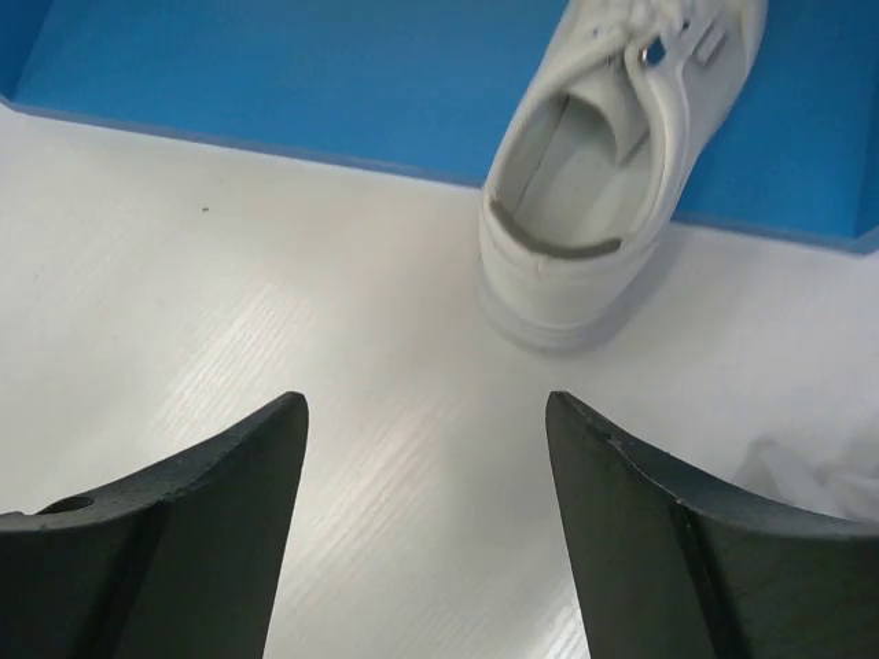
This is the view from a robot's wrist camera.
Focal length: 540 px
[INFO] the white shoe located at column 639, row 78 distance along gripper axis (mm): 122
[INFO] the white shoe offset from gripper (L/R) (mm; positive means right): 79
